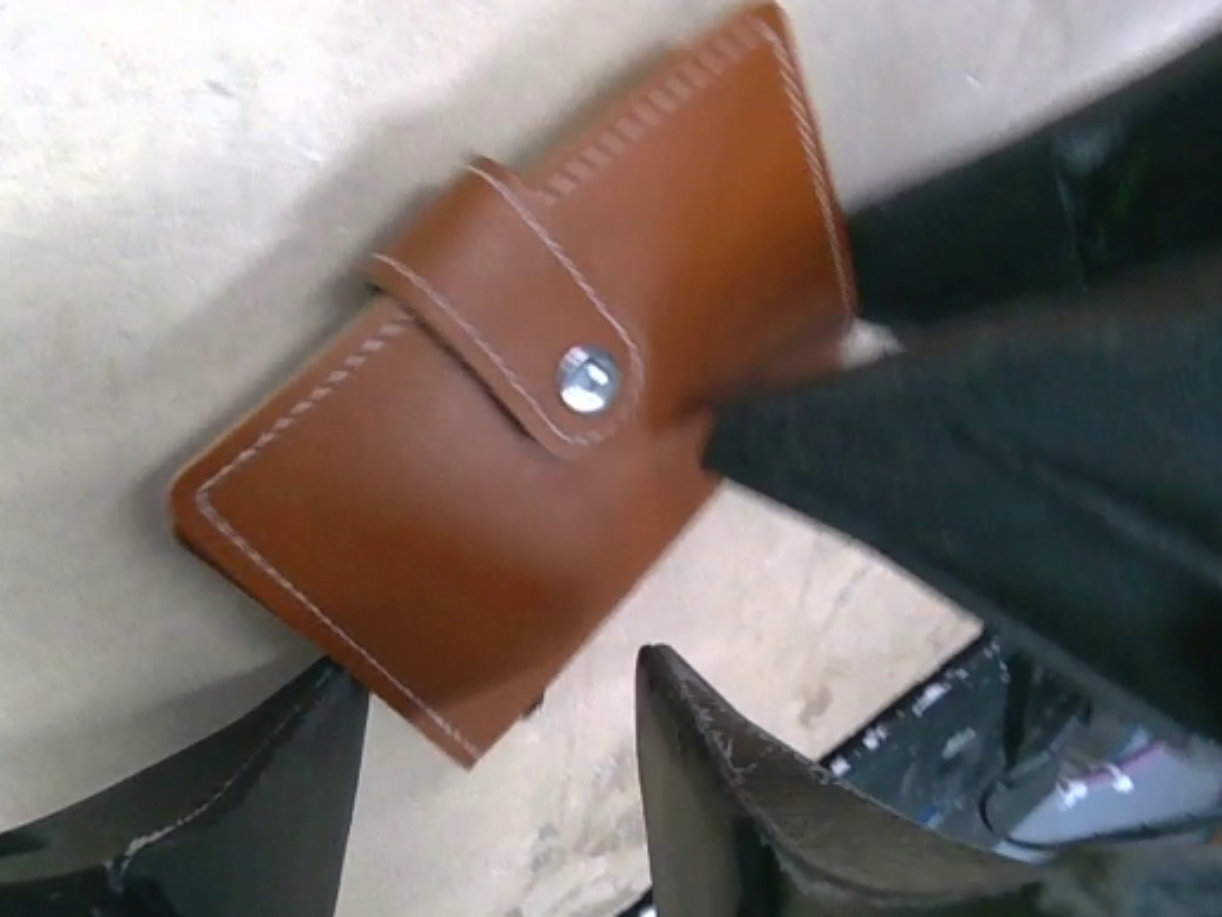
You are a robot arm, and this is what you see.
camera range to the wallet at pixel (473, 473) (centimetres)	12.9
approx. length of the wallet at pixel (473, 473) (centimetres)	10.4
